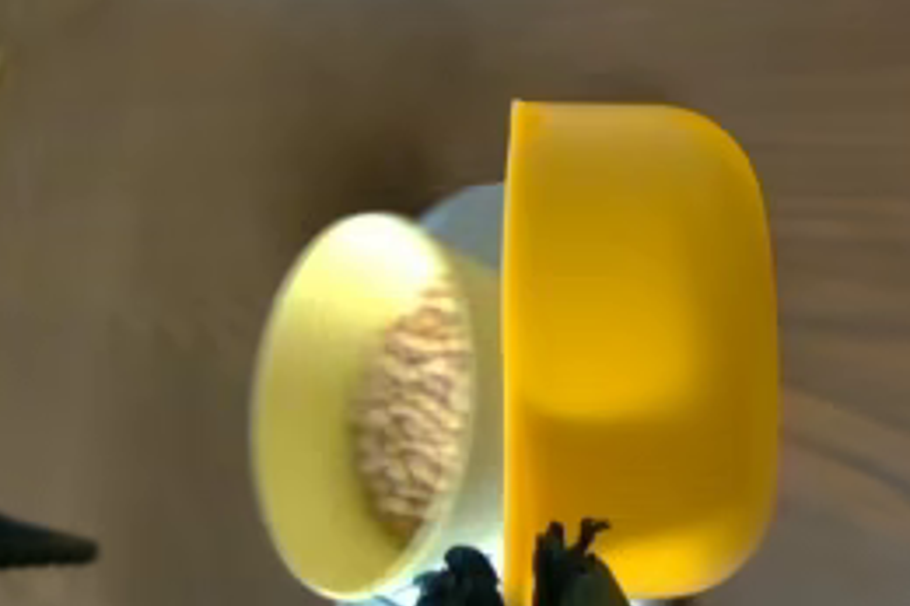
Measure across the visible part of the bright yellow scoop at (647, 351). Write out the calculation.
Physical size: about 2.9 cm
Edge pixels: (506, 353), (775, 350)
Size in the image = sqrt((775 - 506)^2 + (353 - 350)^2) = 269 px
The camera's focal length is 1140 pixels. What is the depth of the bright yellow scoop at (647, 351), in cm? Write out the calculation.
Distance from the camera = focal length * physical size / size in the image = 1140 * 2.9 / 269 = 12.3 cm
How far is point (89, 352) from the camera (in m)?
0.744
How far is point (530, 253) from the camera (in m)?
0.115
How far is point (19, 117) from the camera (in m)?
0.958
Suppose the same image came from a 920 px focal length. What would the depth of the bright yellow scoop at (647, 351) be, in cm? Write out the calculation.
Distance from the camera = focal length * physical size / size in the image = 920 * 2.9 / 269 = 9.9 cm
